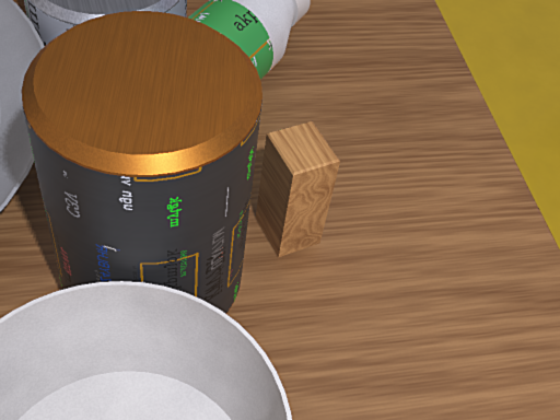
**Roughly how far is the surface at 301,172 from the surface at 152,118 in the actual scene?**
8.2 centimeters.

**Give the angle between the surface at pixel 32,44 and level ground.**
48°.

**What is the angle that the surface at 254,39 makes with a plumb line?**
42°.

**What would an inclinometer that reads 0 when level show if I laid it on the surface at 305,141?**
0°.

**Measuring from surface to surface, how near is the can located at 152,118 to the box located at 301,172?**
1.6 centimeters.

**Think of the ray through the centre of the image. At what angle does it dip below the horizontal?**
51°.

